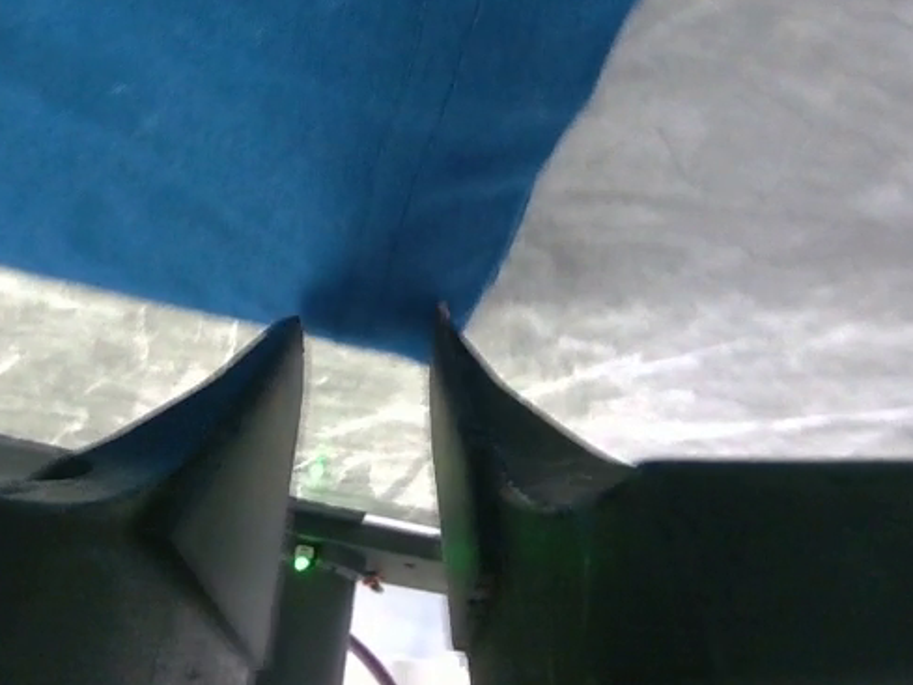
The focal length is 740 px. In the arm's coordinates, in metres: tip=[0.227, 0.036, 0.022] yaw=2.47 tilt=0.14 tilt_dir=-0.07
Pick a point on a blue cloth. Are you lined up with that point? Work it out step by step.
Blue cloth: pixel (252, 60)
Going straight down, the gripper lands at: (371, 290)
Gap right in the image ≈ -0.017 m
Gap up in the image ≈ 0.060 m
Image right, in the arm's axes = (cos(yaw), sin(yaw)) = (cos(2.47), sin(2.47)) = (-0.783, 0.622)
Image up, in the arm's axes = (-sin(yaw), cos(yaw)) = (-0.622, -0.783)
Move = gap right · image right + gap up · image up = -0.017 · (-0.783, 0.622) + 0.060 · (-0.622, -0.783) = (-0.024, -0.058) m
Goal = tip + move = (0.227, 0.036) + (-0.024, -0.058) = (0.203, -0.022) m
Distance to move = √((-0.024)² + (-0.058)²) = 0.063 m
Lined up (within 0.02 m)? 0.063 ≥ 0.02, so no
